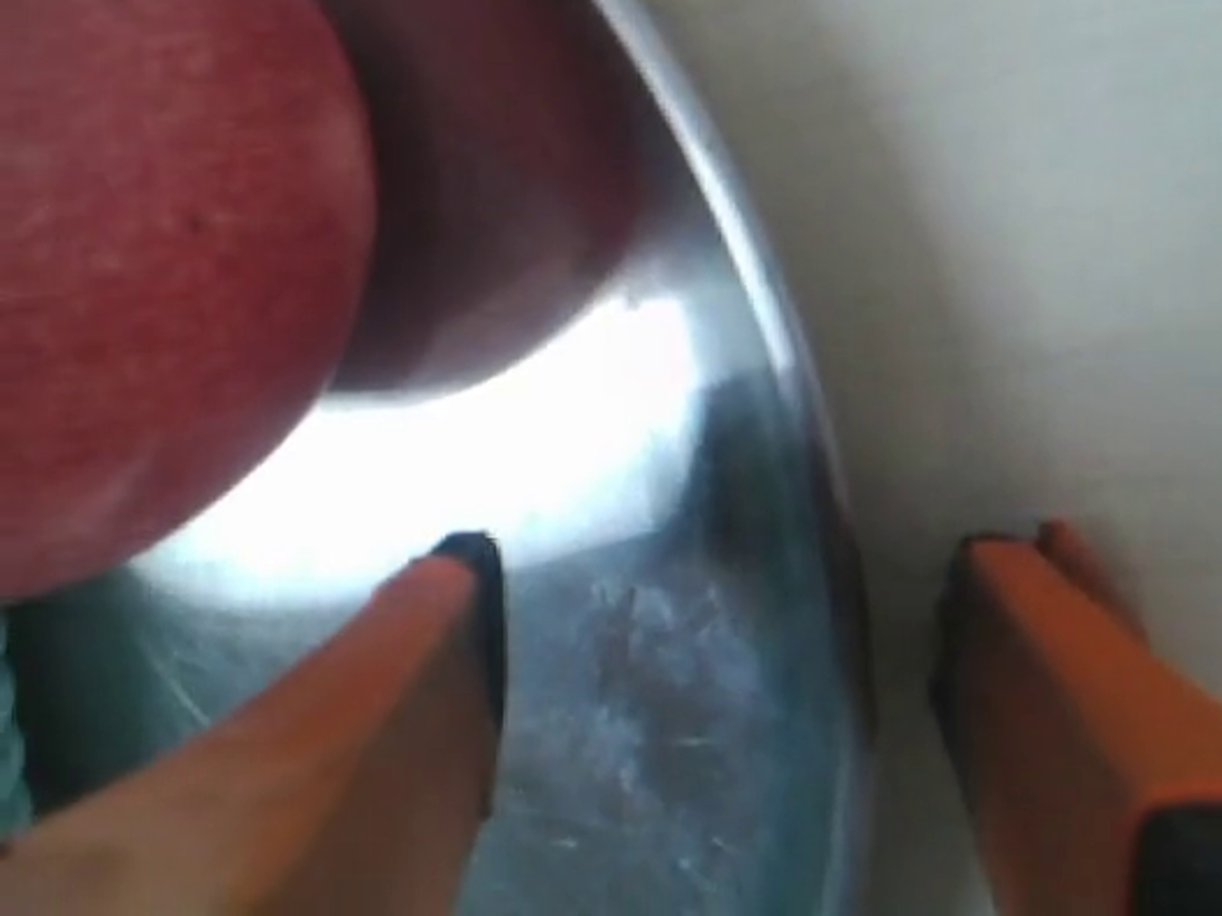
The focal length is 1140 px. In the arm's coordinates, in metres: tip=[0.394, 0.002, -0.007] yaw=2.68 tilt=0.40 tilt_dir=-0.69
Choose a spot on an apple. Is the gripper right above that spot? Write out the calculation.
Apple: at (137, 198)
Spot straight below the gripper: (751, 593)
Gap right in the picture: about -0.046 m
Gap up in the picture: about 0.045 m
Picture right, in the arm's axes = (cos(yaw), sin(yaw)) = (cos(2.68), sin(2.68)) = (-0.895, 0.445)
Picture up, in the arm's axes = (-sin(yaw), cos(yaw)) = (-0.445, -0.895)
Move = gap right * picture right + gap up * picture up = -0.046 * (-0.895, 0.445) + 0.045 * (-0.445, -0.895) = (0.021, -0.061) m
Goal = tip + move = (0.394, 0.002) + (0.021, -0.061) = (0.415, -0.059) m
Distance to move = sqrt(0.021^2 + (-0.061)^2) = 0.065 m
Lined up (within 0.02 m)? 0.065 >= 0.02, so no
